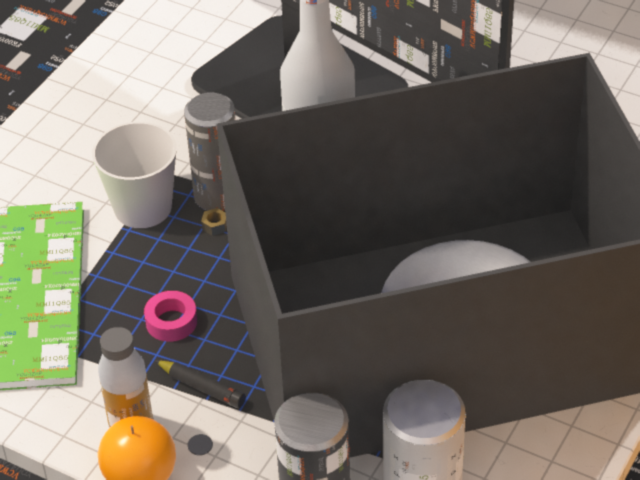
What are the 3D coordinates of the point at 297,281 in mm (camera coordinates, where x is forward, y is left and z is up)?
(1807, 24, -44)

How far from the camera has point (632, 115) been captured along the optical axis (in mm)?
1975

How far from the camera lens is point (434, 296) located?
1.513 metres

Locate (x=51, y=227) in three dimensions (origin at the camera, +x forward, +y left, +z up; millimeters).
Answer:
(1860, 290, 14)

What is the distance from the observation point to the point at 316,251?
1.814 m

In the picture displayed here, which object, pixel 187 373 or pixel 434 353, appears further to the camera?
pixel 187 373

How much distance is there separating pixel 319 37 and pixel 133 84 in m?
0.399

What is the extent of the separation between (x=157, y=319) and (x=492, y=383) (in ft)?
1.174

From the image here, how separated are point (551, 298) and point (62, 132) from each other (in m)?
0.687

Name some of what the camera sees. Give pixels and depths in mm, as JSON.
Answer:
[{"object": "marker", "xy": [203, 383], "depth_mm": 1700}, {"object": "can", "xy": [423, 432], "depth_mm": 1531}]

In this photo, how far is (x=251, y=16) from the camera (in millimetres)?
2122

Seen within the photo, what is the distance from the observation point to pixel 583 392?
166.9 centimetres

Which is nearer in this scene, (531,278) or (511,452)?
(531,278)

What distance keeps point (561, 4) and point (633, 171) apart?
1.728 ft

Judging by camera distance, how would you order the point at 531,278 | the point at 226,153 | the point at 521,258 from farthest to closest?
the point at 521,258 > the point at 226,153 > the point at 531,278

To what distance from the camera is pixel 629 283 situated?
156.8 cm

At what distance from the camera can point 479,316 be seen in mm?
1548

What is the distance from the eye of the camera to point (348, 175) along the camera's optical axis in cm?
174.6
